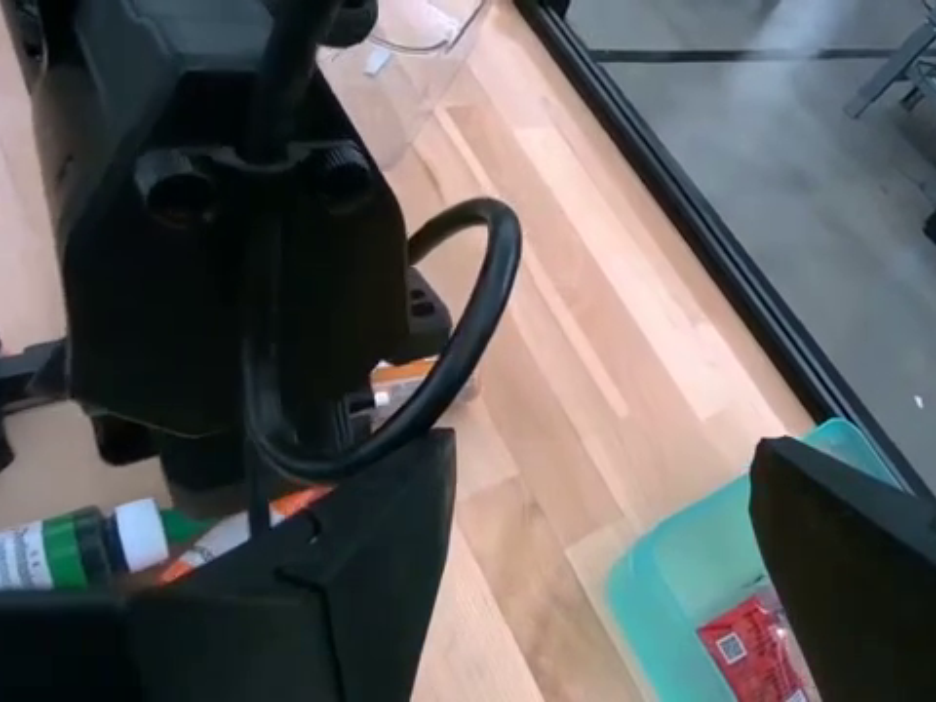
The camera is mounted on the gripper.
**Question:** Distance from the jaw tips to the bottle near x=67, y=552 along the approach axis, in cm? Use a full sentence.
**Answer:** The approach depth from the fingertips to the bottle near x=67, y=552 is about 10 cm.

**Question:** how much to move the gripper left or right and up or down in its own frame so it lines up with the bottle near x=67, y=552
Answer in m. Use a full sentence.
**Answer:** The alignment correction needed for the bottle near x=67, y=552 in the end effector's frame is 0.19 m left and 0.10 m down.

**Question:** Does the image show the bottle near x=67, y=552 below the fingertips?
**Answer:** Yes.

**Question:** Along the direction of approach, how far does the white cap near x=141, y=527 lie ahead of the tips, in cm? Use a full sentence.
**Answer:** Looking down the gripper's axis, the fingertips are behind the white cap near x=141, y=527 by 11 cm.

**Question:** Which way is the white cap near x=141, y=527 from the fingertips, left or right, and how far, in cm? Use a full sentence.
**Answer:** The lateral move that lines the hand up with the white cap near x=141, y=527 is 17 cm left.

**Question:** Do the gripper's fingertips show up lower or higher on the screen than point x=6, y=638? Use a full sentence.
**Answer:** In the image, the gripper's fingertips appear higher than point x=6, y=638.

